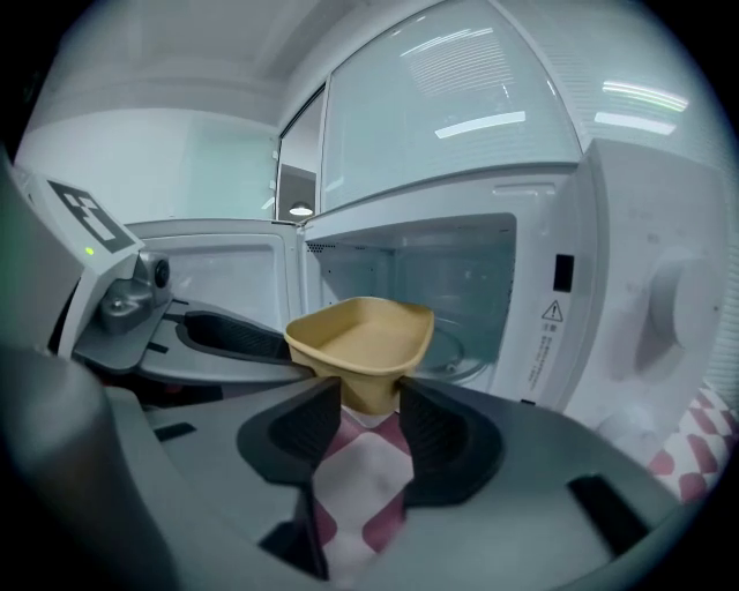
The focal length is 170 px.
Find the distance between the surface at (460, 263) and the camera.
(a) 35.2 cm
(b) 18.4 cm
a
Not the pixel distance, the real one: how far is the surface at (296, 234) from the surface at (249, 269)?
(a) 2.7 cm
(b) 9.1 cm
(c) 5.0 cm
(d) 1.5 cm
b
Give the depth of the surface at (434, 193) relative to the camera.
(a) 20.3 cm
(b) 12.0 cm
b
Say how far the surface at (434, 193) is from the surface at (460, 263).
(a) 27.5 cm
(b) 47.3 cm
a
